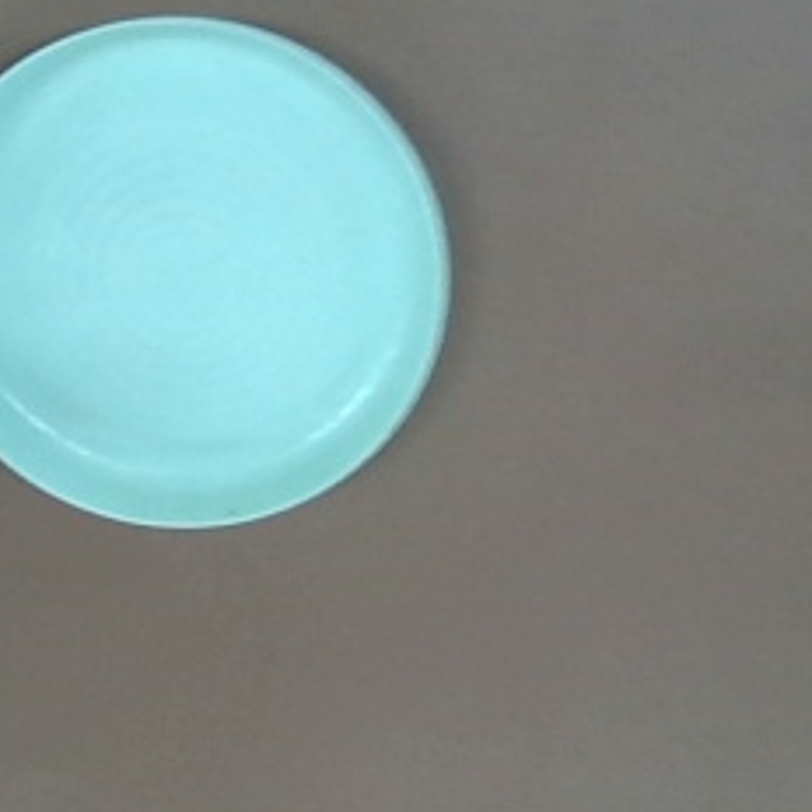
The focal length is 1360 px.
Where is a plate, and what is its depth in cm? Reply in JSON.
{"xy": [180, 246], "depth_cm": 48.4}
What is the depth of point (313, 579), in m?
0.537
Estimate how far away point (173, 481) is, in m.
0.515
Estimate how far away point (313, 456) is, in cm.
51.2
